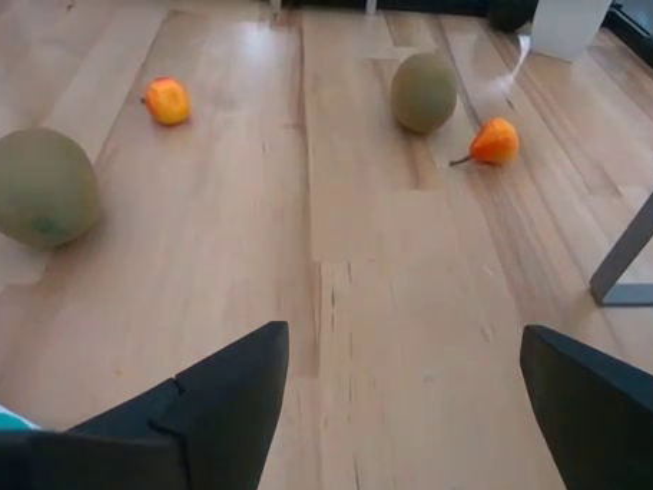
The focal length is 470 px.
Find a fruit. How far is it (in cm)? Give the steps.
Pixel: (36, 188)
Endpoints: (17, 131), (55, 245)
Apparent size = √((55 − 17)² + (245 − 131)²) = 120 px
True size ≈ 6.0 cm
Distance from the camera = focal length × true size / apparent size = 470 × 6.0 / 120 = 23.5 cm
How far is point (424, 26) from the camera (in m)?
0.523
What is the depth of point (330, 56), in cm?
44.6
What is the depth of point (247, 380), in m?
0.078
